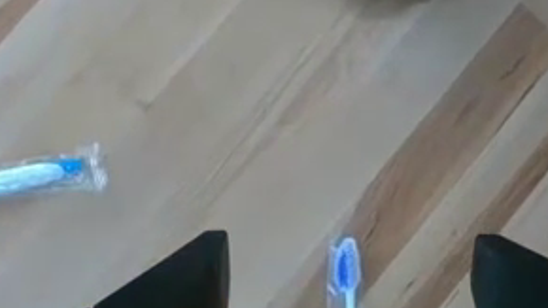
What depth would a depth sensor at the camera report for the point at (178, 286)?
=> About 3.2 inches.
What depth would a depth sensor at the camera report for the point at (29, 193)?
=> About 14.3 inches.
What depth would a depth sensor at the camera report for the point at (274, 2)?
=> About 15.0 inches.
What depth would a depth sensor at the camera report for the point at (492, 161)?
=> About 15.5 inches.
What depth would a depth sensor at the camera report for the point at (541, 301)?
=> About 3.1 inches.
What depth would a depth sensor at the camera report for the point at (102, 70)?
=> About 14.6 inches.
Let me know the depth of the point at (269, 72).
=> Close to 14.9 inches.
